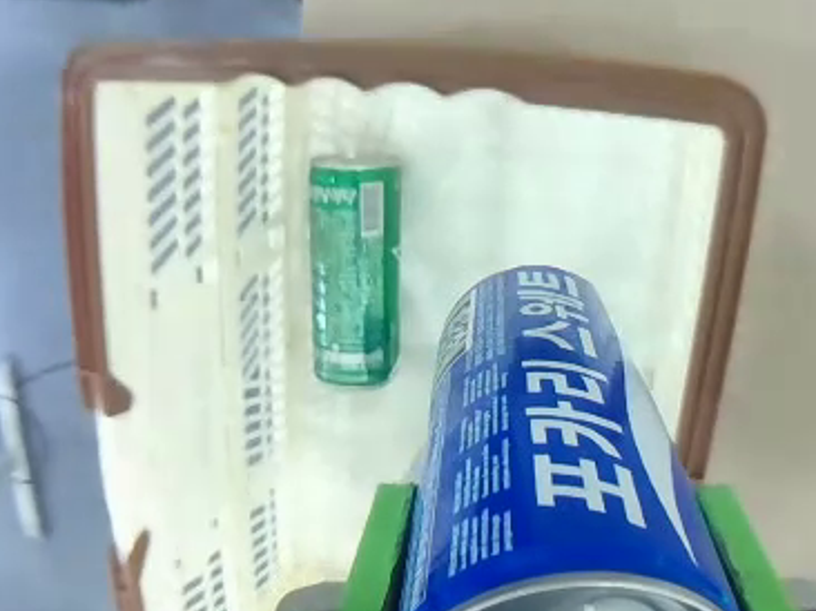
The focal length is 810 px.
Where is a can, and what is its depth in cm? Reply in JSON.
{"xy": [353, 188], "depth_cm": 41.9}
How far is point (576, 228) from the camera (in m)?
0.454
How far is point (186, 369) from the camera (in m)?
0.377
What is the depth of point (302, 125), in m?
0.461
